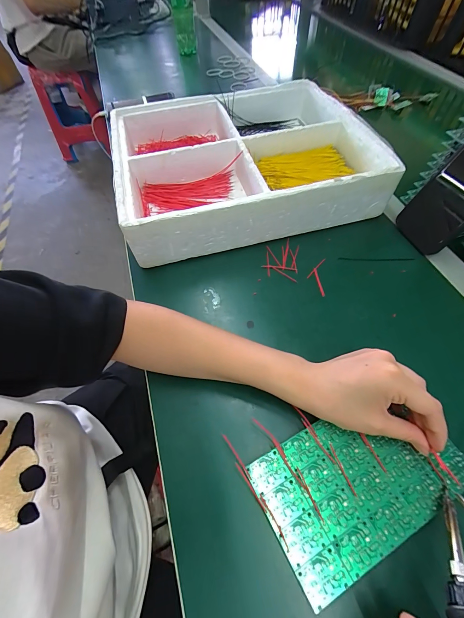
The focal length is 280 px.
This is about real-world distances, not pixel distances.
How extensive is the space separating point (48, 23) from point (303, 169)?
1966 millimetres

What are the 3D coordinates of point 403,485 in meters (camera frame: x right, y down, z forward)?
(0.145, 0.149, 0.234)

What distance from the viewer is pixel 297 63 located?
1.274 m

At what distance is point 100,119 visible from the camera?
690 mm

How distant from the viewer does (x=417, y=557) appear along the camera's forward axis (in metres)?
0.220

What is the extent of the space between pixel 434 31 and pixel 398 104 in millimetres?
384

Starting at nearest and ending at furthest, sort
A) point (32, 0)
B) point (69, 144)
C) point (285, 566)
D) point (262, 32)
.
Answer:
1. point (285, 566)
2. point (262, 32)
3. point (32, 0)
4. point (69, 144)

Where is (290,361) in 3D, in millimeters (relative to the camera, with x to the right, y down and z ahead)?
(57, 51, 267)

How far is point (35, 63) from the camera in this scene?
68.82 inches

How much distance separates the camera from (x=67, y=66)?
1.533 m

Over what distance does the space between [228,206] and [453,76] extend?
35.50 inches

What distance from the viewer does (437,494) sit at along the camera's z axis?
9.03 inches

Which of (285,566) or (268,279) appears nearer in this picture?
(285,566)

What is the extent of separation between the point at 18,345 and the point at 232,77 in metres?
0.845

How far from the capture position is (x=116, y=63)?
41.62 inches

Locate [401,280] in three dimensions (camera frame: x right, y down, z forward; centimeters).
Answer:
(22.2, -3.7, 36.3)

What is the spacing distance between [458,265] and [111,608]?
0.557 metres

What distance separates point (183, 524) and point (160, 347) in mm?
158

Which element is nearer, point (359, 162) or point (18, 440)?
point (18, 440)

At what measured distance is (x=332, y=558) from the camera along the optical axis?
21.1 cm

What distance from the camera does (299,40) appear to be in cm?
119.7

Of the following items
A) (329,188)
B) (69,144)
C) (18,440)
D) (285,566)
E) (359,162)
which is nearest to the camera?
(18,440)

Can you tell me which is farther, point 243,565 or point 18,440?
point 243,565
